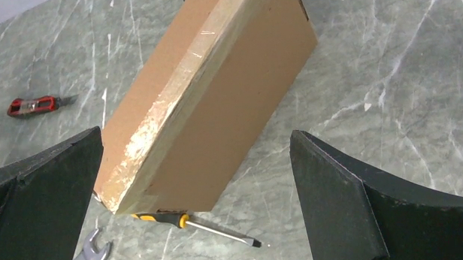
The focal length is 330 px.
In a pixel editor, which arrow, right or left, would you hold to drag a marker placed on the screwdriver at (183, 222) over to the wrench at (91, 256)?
Left
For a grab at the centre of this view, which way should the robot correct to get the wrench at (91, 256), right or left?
Left
